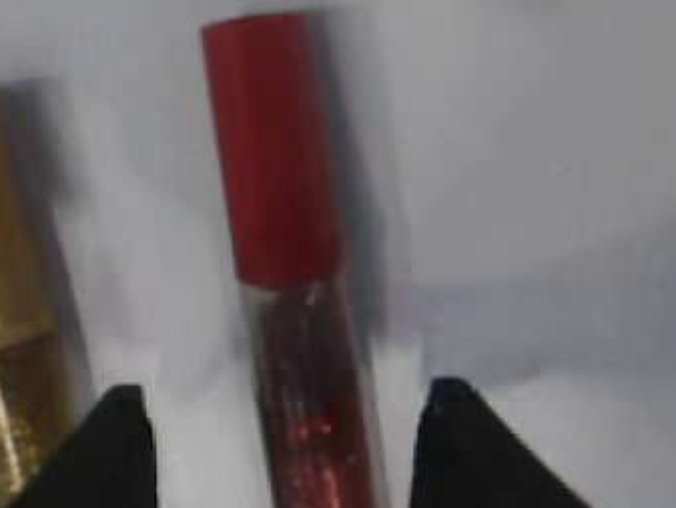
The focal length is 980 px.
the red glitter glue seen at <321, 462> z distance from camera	5.0 inches
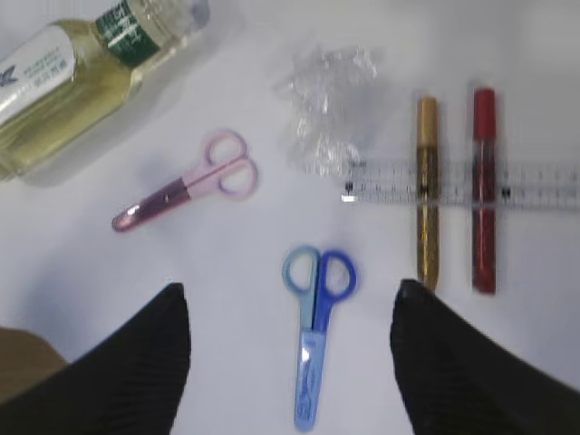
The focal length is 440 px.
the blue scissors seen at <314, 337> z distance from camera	12.3 inches
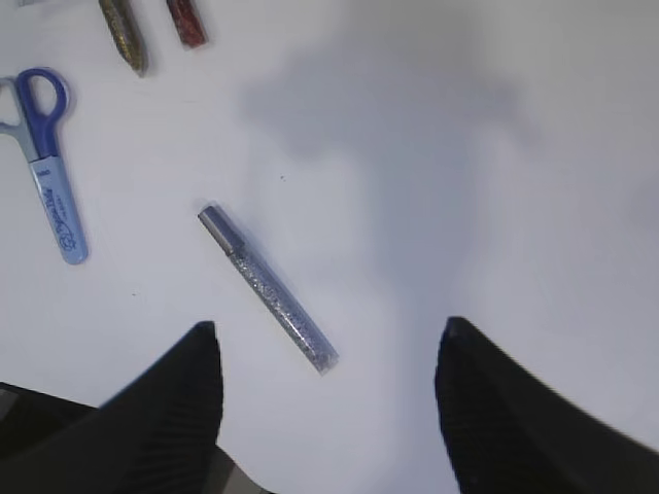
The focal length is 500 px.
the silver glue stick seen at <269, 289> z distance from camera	12.5 inches
